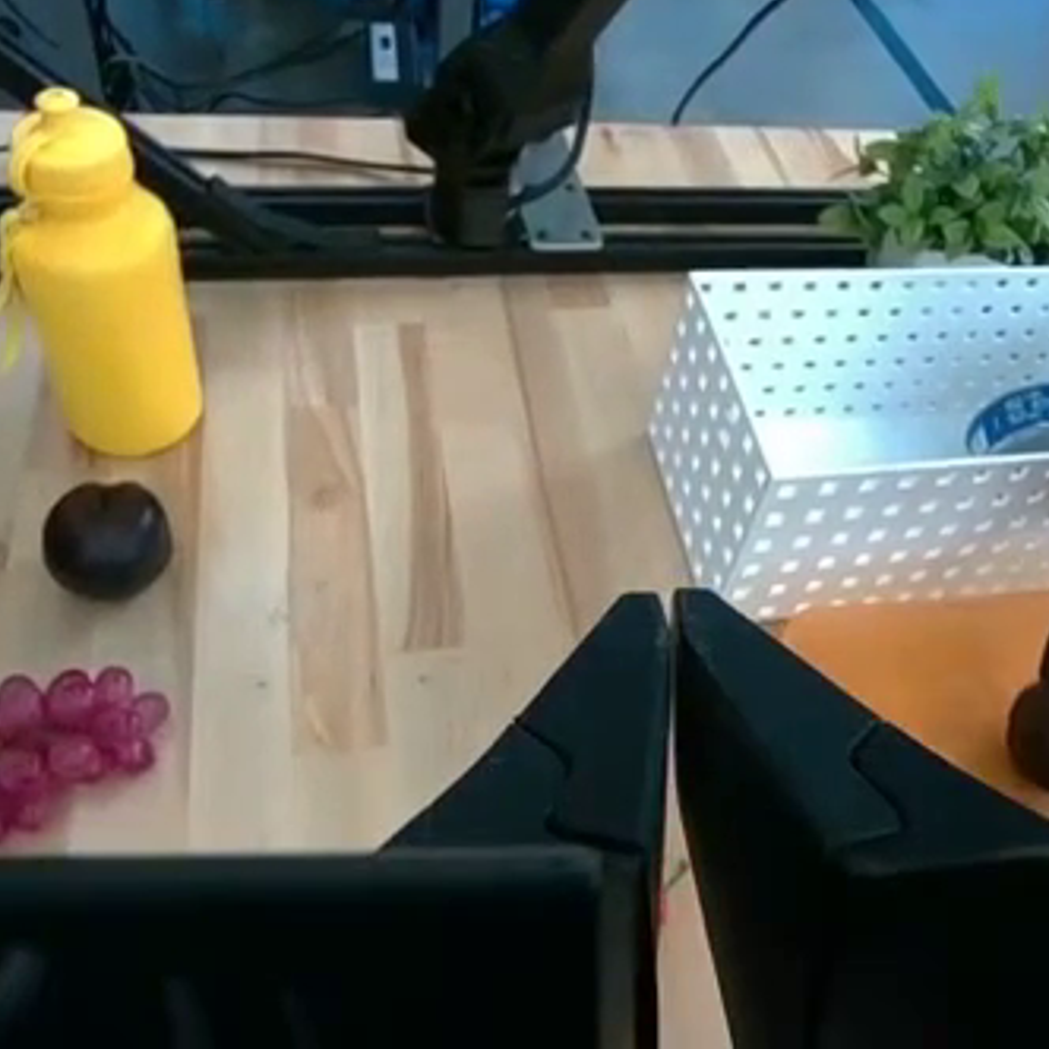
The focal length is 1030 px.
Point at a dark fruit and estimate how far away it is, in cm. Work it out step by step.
Location: (105, 538)
Edge pixels: (107, 485), (107, 598)
Apparent size = 598 - 485 = 113 px
True size ~ 5.3 cm
Depth = focal length * true size / apparent size = 1030 * 5.3 / 113 = 48.3 cm
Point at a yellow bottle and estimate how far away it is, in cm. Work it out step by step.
Location: (83, 241)
Edge pixels: (0, 288), (178, 258)
Apparent size = sqrt((178 - 0)**2 + (288 - 258)**2) = 181 px
True size ~ 8.2 cm
Depth = focal length * true size / apparent size = 1030 * 8.2 / 181 = 46.7 cm
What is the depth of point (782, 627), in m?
0.544
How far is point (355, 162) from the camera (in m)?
0.757
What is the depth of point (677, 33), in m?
2.753
